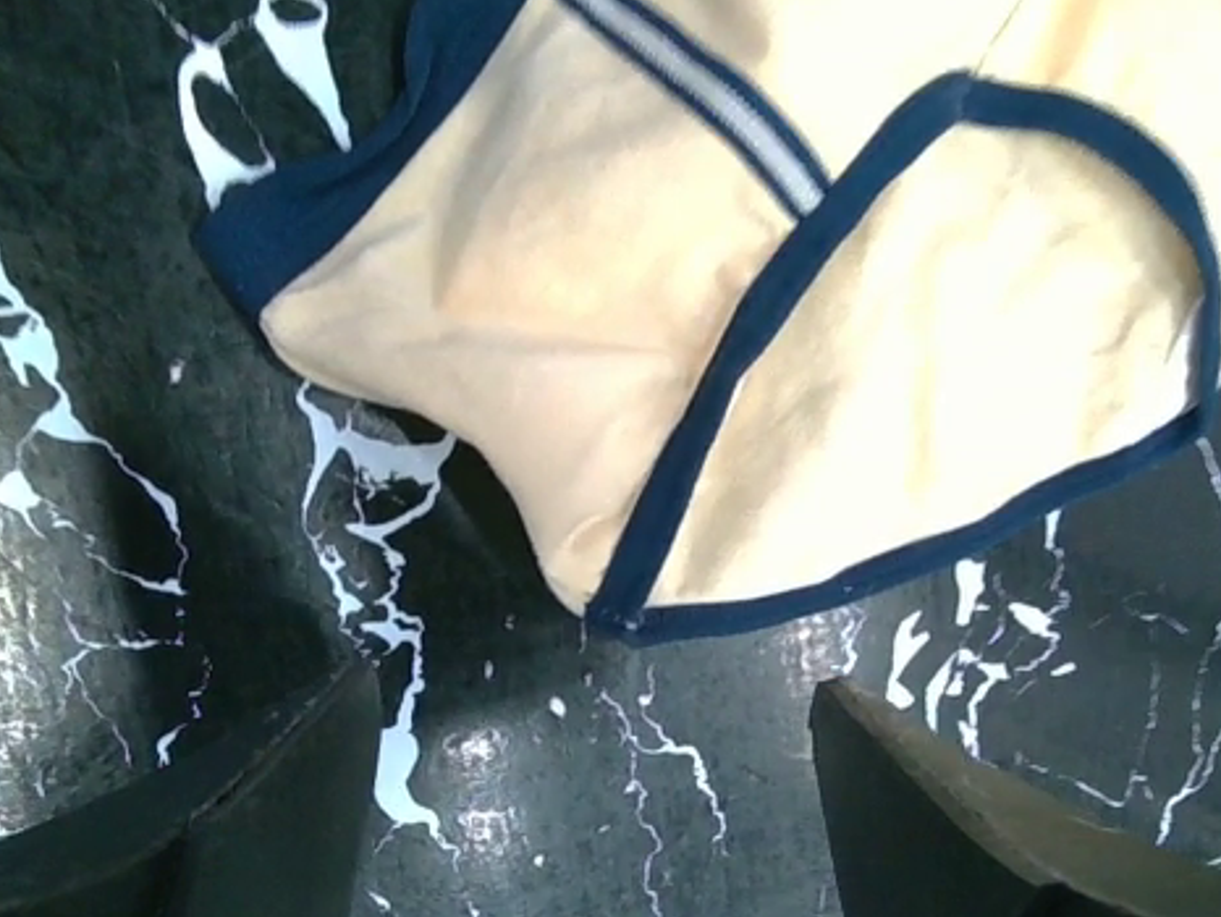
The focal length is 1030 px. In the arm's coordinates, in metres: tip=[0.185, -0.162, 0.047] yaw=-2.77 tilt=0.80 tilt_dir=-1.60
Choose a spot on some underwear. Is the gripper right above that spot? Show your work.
Underwear: pixel (805, 255)
Going straight down, the gripper lands at: (525, 642)
Gap right in the picture ≈ 0.037 m
Gap up in the picture ≈ 0.066 m
Picture right, in the arm's axes = (cos(yaw), sin(yaw)) = (cos(-2.77), sin(-2.77)) = (-0.932, -0.363)
Picture up, in the arm's axes = (-sin(yaw), cos(yaw)) = (0.363, -0.932)
Move = gap right × picture right + gap up × picture up = 0.037 × (-0.932, -0.363) + 0.066 × (0.363, -0.932) = (-0.011, -0.075) m
New position = tip + move = (0.185, -0.162) + (-0.011, -0.075) = (0.174, -0.237) m
Distance to move = √((-0.011)² + (-0.075)²) = 0.076 m
Lined up (within 0.02 m)? 0.076 ≥ 0.02, so no
